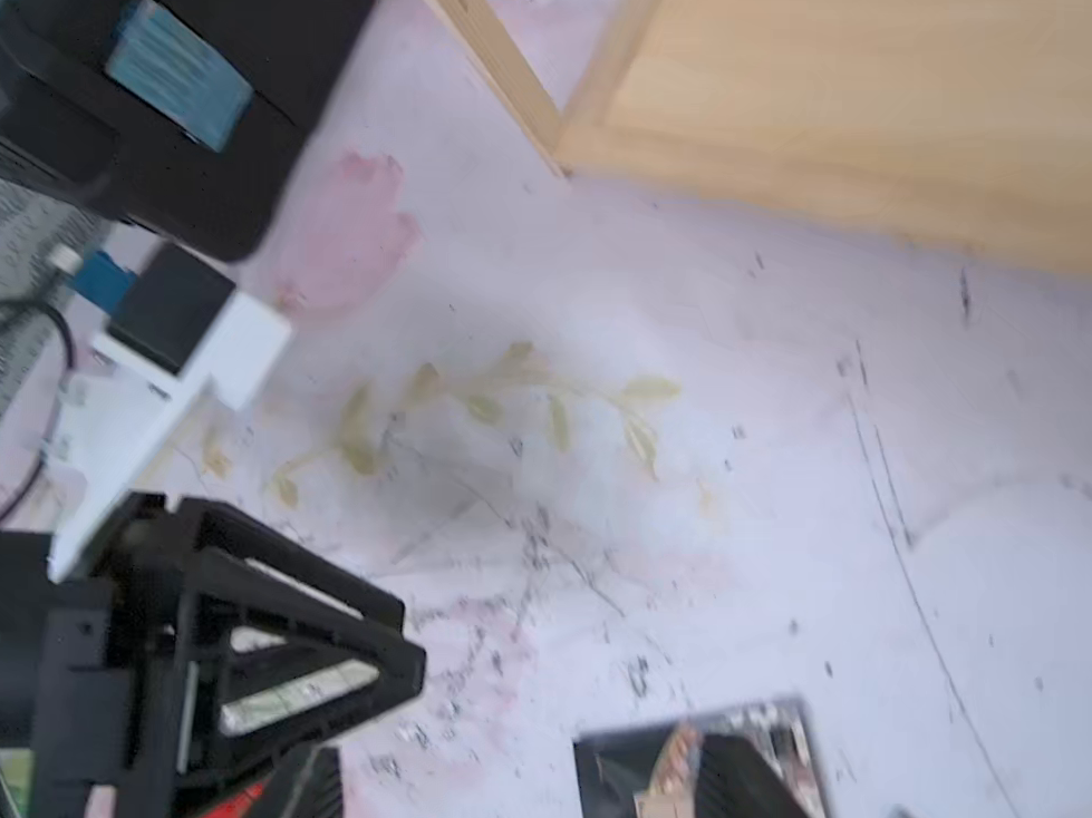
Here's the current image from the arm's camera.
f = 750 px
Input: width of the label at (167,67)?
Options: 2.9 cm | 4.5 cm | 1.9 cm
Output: 4.5 cm
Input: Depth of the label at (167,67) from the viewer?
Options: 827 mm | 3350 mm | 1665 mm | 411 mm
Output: 411 mm
